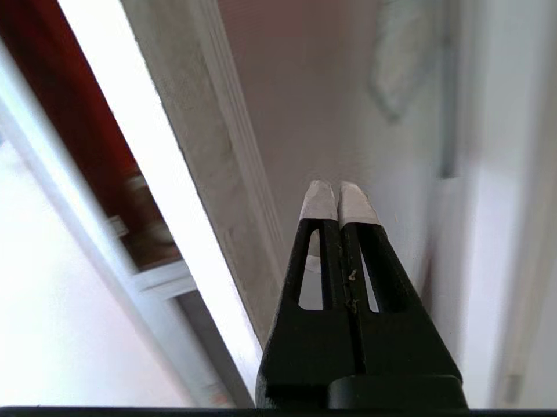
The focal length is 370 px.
**Who's closer to the camera, the spot at pixel <165, 396> or the spot at pixel <214, 363>?
A: the spot at pixel <165, 396> B: the spot at pixel <214, 363>**
B

**Say the depth of the spot at pixel <500, 245>.
A: 0.641 m B: 0.339 m**
A

**What's the camera depth reading for the spot at pixel <145, 282>?
A: 0.472 m B: 0.677 m**
B

